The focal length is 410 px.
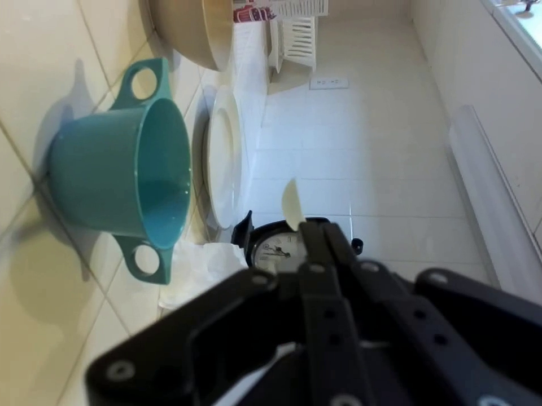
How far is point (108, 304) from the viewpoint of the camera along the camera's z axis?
305mm

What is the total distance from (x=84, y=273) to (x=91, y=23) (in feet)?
0.56

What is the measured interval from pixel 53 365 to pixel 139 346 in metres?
0.19

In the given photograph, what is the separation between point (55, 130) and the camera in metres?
0.24

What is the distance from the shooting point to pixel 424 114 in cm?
114.3

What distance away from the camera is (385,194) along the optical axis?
0.95 metres

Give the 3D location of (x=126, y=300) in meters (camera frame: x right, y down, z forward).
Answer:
(-0.120, 0.081, 0.335)

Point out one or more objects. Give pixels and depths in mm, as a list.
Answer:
- cup [104,175]: 219 mm

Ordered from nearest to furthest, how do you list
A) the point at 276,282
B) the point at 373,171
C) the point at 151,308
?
the point at 276,282 → the point at 151,308 → the point at 373,171

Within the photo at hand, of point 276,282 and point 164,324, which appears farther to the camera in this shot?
point 276,282

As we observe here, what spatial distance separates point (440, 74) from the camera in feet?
3.89

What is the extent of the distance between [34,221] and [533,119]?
2.350 ft

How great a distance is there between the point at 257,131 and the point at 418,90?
505 millimetres

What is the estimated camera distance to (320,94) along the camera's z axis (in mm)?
1272

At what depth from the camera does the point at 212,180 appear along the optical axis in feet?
1.89

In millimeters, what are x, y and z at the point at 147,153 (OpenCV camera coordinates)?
(-89, -36, 293)

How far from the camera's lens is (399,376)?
0.09 meters

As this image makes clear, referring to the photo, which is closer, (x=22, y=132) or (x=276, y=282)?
(x=276, y=282)
